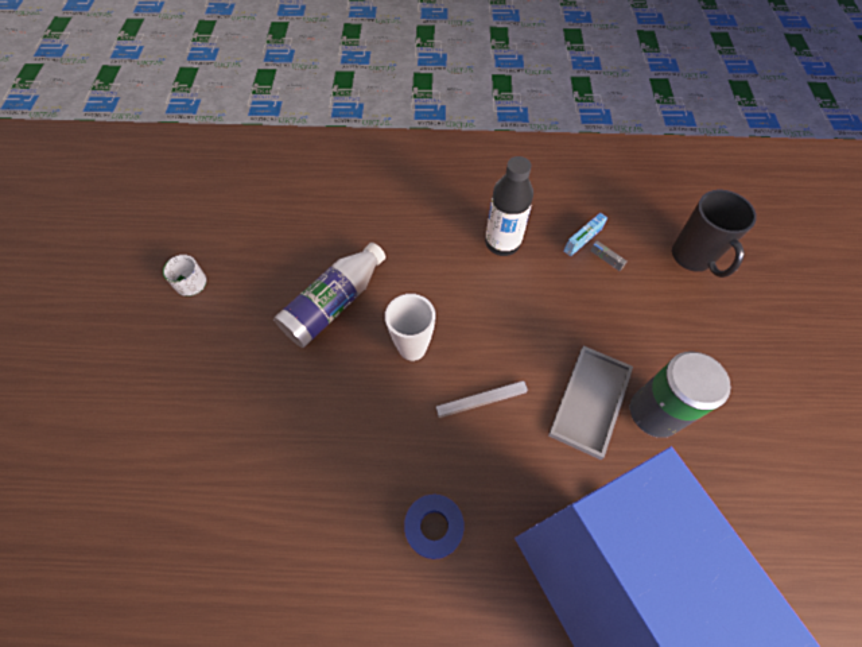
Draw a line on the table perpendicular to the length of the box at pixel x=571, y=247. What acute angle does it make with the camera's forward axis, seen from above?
Roughly 43 deg.
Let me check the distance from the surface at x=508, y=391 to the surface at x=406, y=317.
Roughly 163 mm.
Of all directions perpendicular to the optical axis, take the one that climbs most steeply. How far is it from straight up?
Roughly 62 deg.
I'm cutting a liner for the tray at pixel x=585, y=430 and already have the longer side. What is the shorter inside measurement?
Roughly 60 mm.
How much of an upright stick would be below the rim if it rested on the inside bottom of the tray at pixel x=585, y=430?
Roughly 8 mm.
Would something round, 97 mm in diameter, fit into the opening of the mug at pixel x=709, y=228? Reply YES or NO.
NO.
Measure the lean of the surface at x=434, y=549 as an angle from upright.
Roughly 88 deg.
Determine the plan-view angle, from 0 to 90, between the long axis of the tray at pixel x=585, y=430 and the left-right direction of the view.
Roughly 64 deg.
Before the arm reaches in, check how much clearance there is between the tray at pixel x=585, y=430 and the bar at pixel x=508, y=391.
Roughly 46 mm.
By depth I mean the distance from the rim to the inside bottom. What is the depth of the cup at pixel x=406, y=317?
Roughly 90 mm.
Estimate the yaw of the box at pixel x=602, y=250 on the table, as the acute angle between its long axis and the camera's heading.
Roughly 46 deg.
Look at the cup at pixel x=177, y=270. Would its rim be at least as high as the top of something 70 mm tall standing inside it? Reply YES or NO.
NO.
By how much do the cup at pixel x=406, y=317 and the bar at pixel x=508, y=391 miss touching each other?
Roughly 71 mm.
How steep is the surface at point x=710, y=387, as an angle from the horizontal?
Roughly 0 deg.
